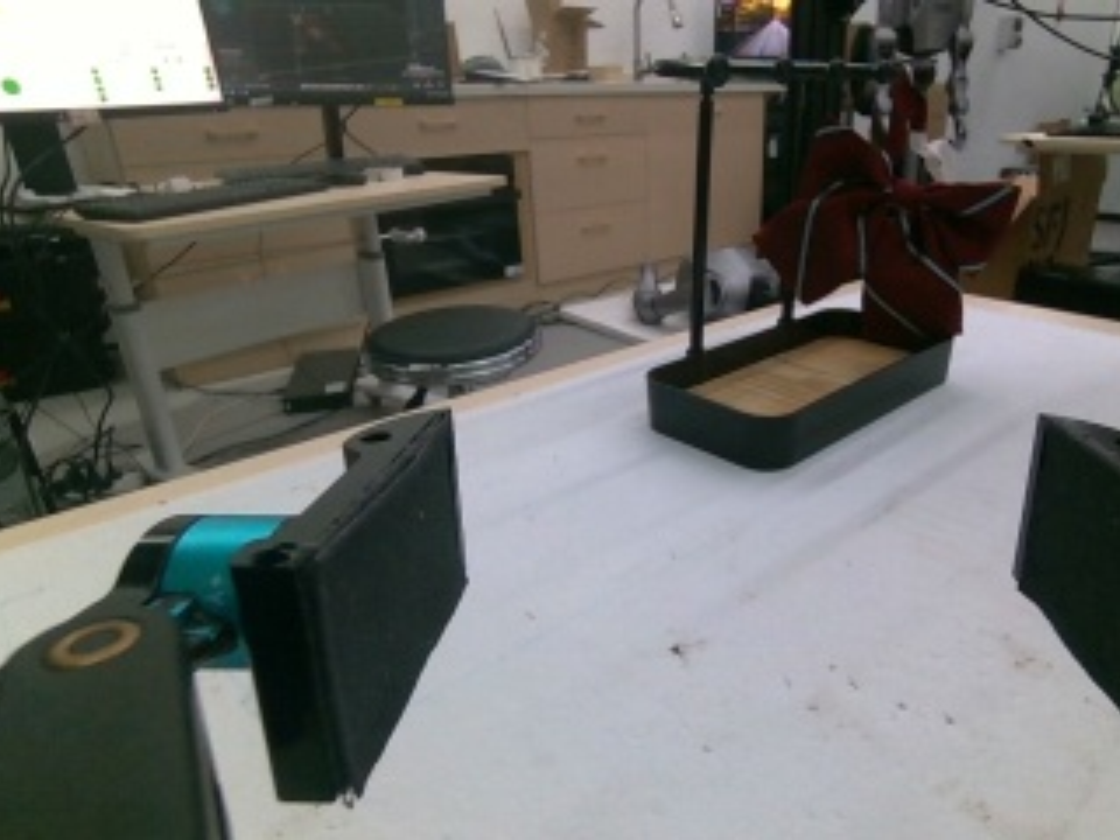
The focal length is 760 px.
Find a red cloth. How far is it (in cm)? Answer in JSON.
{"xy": [873, 229], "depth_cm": 46.6}
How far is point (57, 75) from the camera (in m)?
1.290
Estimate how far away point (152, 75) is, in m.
1.409
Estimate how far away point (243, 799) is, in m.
0.208
